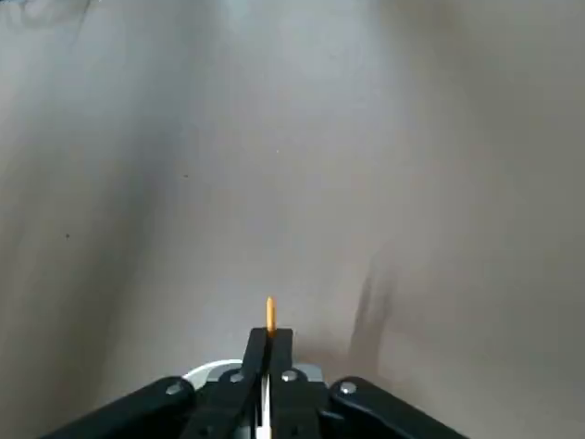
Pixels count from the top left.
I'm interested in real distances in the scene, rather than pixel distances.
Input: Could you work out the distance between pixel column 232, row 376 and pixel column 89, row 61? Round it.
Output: Roughly 41 cm
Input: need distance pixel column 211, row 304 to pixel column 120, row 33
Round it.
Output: Roughly 31 cm
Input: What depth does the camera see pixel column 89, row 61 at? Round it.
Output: Roughly 39 cm
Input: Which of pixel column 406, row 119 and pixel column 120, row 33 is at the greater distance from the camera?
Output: Pixel column 120, row 33
